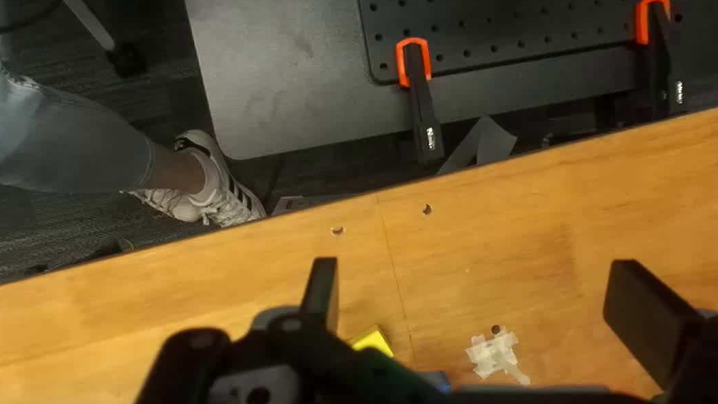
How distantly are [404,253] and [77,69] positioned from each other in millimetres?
1042

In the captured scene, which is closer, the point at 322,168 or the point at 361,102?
the point at 361,102

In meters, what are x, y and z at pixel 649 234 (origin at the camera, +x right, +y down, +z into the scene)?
(0.273, 0.031, 0.461)

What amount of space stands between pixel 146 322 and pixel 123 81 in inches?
35.33

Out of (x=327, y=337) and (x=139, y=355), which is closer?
(x=327, y=337)

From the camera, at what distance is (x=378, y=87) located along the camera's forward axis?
0.464 meters

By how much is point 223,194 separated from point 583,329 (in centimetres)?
77.5

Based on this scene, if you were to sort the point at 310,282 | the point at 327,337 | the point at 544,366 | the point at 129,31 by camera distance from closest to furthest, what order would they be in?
the point at 327,337, the point at 310,282, the point at 544,366, the point at 129,31

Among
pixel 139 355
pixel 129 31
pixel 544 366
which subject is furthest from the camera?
pixel 129 31

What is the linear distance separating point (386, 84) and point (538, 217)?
18.5 cm

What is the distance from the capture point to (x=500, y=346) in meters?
0.461

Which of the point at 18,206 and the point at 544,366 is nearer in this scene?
the point at 544,366

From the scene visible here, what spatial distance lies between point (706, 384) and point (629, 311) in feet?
0.194

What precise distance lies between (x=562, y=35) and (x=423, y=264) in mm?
256

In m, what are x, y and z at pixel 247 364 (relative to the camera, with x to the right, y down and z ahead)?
(-0.024, 0.036, 0.110)

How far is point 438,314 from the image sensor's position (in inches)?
17.86

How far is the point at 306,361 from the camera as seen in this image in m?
0.101

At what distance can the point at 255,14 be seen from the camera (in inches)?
17.53

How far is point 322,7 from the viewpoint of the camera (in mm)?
450

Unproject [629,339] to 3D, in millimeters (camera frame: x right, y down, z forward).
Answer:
(79, 40, 142)

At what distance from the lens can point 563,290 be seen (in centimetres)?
46.1

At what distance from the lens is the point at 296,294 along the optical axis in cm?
44.2

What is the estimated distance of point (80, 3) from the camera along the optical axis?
0.954m
